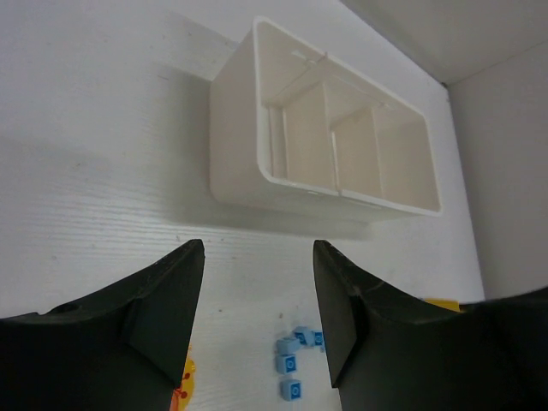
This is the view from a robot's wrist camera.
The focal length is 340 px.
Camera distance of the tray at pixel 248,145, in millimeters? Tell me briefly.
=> Its depth is about 249 millimeters.
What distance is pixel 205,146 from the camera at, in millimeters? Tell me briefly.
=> Roughly 318 millimeters.
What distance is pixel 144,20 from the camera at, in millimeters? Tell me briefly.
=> Close to 305 millimeters.
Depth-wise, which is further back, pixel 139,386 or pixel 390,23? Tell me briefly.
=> It would be pixel 390,23.
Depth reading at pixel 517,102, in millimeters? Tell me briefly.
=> 731 millimeters.
